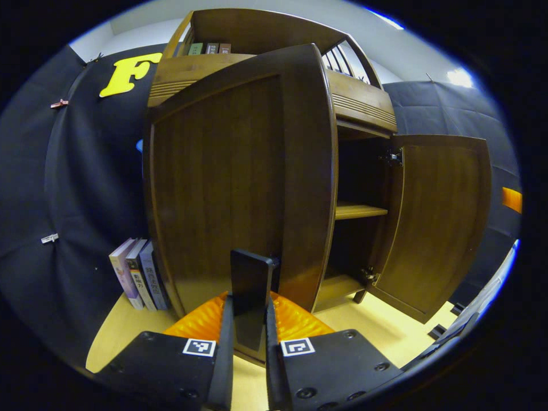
- camera-to-inner shelf near <360, 211> distance (centimeters): 41
- distance from the inner shelf near <360, 211> to the point at <359, 153> (centimeters): 23
- the point at <383, 224> camera depth (centimeters): 44
- measured depth of the point at <391, 199> (centimeters): 41
